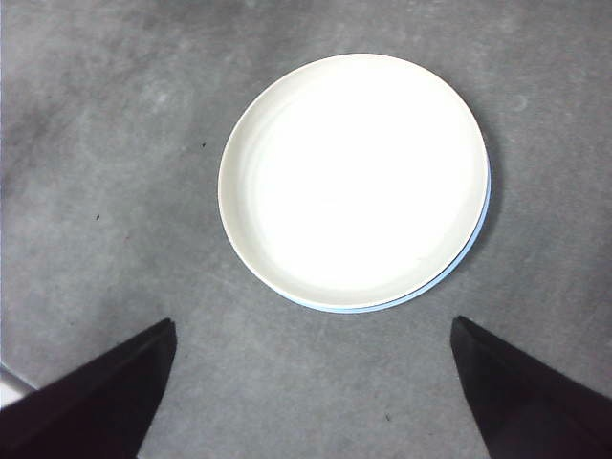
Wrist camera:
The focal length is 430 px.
From the look of it, the spot at (128, 437) is 0.097 m from the camera.
In camera coordinates, the spot at (384, 152) has a depth of 0.359 m.
The camera sees the spot at (179, 273) at a depth of 0.369 m.
Relative to the camera, the spot at (584, 17) sits at a depth of 0.357 m.
Taking the spot at (472, 288) as the reference, the spot at (62, 63) is farther away by 0.188 m.
From where the picture was taken, the spot at (180, 39) is about 0.460 m away.
